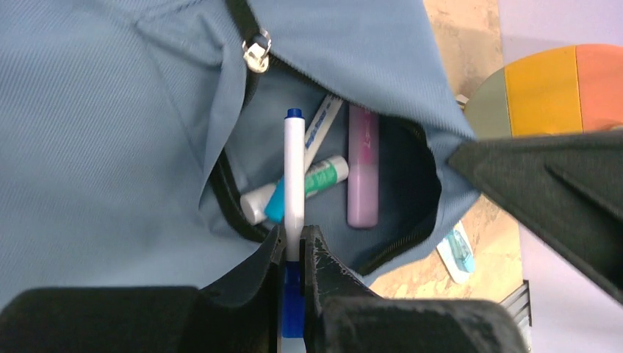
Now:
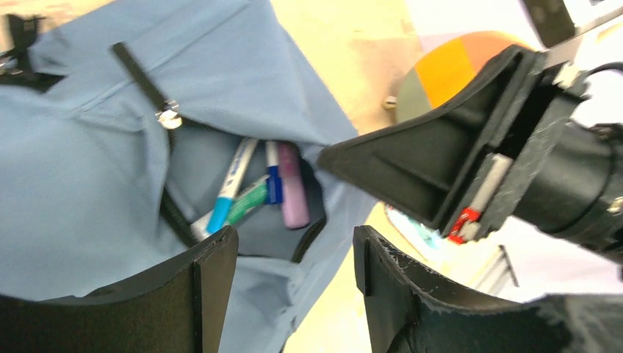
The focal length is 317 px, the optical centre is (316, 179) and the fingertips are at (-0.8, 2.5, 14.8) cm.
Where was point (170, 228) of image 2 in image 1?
[214, 196]
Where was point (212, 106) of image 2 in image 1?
[317, 51]
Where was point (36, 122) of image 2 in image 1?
[79, 19]
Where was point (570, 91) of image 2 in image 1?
out of view
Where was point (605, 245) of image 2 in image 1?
out of view
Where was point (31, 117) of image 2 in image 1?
[74, 11]
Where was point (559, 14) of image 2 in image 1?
out of view
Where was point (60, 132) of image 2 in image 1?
[110, 41]
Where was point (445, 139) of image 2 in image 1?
out of view
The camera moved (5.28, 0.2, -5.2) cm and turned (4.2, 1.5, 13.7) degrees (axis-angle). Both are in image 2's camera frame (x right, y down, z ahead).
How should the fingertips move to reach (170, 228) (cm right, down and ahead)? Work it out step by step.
In image 1: (214, 196)
Lens distortion: small
Corrected for the turn = (214, 196) rotated by (-4.2, -1.5, -13.7) degrees = (214, 245)
Shift in x = 214 - 170 = 44 px
Pixels from centre = 214 - 316 = -102 px
Depth = (focal length × move right - pixels from centre × move ahead) / shift = (317 × 5.28 - (-102) × (-5.2)) / 44 = (1673.76 - 530.4) / 44 = 1143.36 / 44 = 26.0 cm
Right of the camera = (x - centre x) × depth / focal length = (170 - 316) × 26.0 / 317 = -12.0 cm
Down from the camera = (y - centre y) × depth / focal length = (228 - 179) × 26.0 / 317 = 4.0 cm
From the fingertips = (right, down, depth) - fingertips = (-12.0, 4.0, 26.0) - (-0.8, 2.5, 14.8) = (-11.2, 1.5, 11.2) cm
Is that point where the fingertips would close? no
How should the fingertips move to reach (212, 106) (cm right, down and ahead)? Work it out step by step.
In image 1: (317, 51)
Lens distortion: small
Corrected for the turn = (317, 51) rotated by (-4.2, -1.5, -13.7) degrees = (282, 81)
Shift in x = 282 - 212 = 70 px
Pixels from centre = 282 - 316 = -34 px
Depth = (focal length × move right - pixels from centre × move ahead) / shift = (317 × 5.28 - (-34) × (-5.2)) / 70 = (1673.76 - 176.8) / 70 = 1496.96 / 70 = 21.4 cm
Right of the camera = (x - centre x) × depth / focal length = (212 - 316) × 21.4 / 317 = -7.0 cm
Down from the camera = (y - centre y) × depth / focal length = (106 - 179) × 21.4 / 317 = -4.9 cm
From the fingertips = (right, down, depth) - fingertips = (-7.0, -4.9, 21.4) - (-0.8, 2.5, 14.8) = (-6.2, -7.4, 6.6) cm
Is that point where the fingertips would close? no
